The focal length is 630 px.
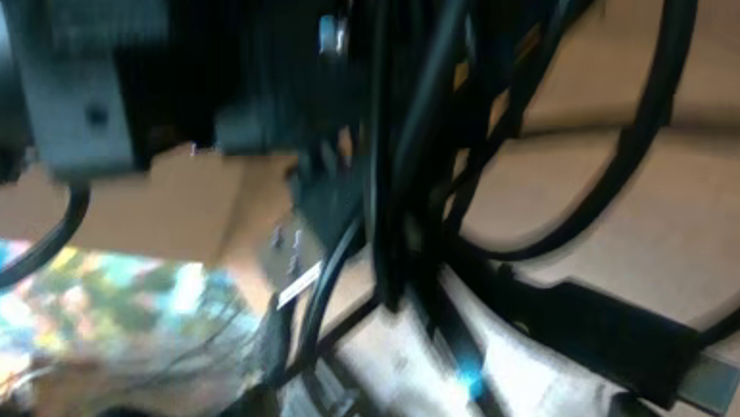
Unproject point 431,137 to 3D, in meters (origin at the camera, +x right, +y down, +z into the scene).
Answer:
(0.012, -0.014, 0.119)

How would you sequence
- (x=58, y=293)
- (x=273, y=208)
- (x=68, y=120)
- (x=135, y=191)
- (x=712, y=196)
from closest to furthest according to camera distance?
1. (x=68, y=120)
2. (x=712, y=196)
3. (x=273, y=208)
4. (x=135, y=191)
5. (x=58, y=293)

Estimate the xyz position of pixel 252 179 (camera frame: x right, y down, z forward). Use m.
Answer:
(-0.149, -0.038, 0.833)

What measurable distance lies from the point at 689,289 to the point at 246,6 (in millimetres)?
267

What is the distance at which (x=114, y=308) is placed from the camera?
2504mm

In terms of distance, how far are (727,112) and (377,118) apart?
9.90 inches

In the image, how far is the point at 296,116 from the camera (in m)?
0.115

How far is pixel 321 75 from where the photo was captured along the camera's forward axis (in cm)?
11.5

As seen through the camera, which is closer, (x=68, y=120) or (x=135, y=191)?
(x=68, y=120)

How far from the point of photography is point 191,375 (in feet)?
8.193

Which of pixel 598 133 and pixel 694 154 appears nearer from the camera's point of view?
pixel 694 154

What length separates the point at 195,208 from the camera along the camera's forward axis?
2.814ft

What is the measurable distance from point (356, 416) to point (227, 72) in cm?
42.3

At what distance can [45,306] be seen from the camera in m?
2.400

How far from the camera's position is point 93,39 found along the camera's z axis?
0.091 meters

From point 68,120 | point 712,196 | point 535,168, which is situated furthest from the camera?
point 535,168

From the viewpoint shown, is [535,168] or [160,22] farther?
[535,168]

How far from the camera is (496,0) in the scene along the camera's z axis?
0.123 m

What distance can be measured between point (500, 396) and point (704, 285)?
15.3 cm

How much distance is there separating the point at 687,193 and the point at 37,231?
71.2 cm

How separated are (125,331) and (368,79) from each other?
2.644 meters

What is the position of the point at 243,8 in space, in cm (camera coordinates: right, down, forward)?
(-2.1, -3.5, 11.0)

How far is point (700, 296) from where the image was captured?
0.945ft
